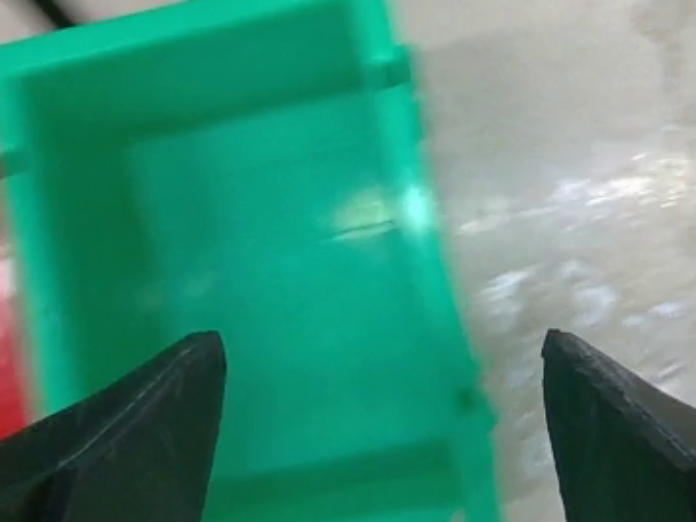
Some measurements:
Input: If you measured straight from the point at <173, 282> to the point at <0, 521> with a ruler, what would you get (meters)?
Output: 0.229
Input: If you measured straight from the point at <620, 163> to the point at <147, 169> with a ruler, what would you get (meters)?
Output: 0.175
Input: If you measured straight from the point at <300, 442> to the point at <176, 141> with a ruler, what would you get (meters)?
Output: 0.121
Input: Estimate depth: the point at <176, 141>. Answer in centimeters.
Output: 29.3
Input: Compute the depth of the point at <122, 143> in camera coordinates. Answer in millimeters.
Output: 285
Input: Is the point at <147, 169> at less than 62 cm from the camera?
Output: Yes.
